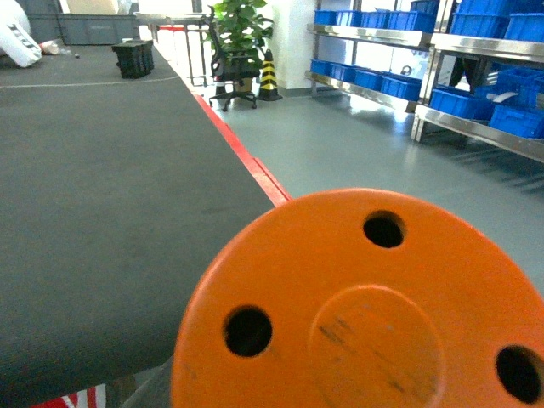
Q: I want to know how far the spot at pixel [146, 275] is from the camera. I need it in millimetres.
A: It's about 422 millimetres away.
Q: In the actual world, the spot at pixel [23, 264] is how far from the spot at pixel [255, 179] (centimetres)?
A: About 38.1 centimetres, straight-line.
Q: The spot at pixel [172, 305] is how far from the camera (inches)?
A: That's 15.3 inches.
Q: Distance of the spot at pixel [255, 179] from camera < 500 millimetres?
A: no
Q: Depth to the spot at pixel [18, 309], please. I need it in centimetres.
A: I'd say 37.1 centimetres.
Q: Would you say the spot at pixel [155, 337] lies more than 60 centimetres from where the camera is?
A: no
